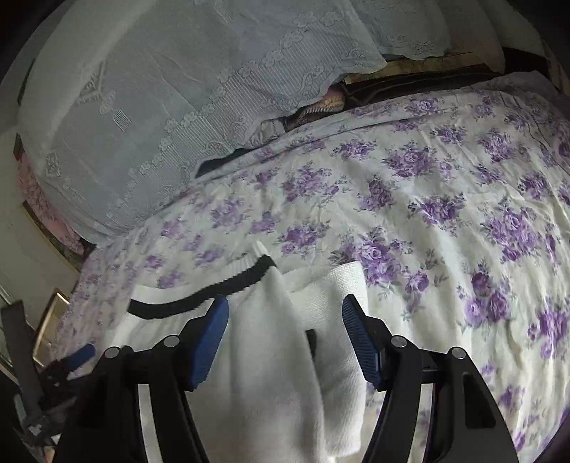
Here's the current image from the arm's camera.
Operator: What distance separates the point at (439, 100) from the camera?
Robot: about 9.5 inches
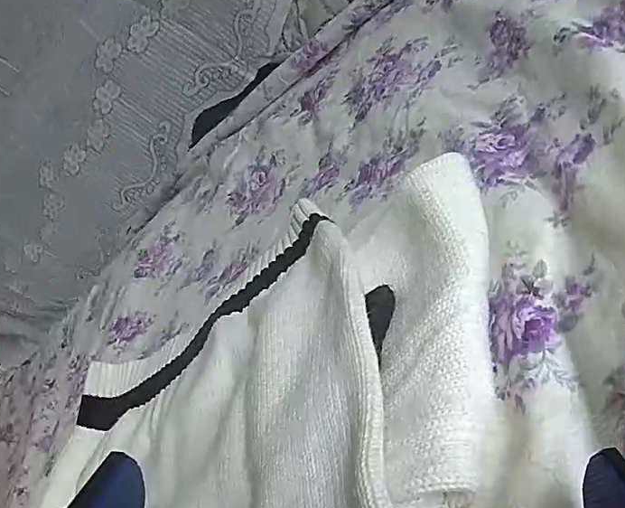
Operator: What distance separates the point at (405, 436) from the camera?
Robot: about 5.8 inches
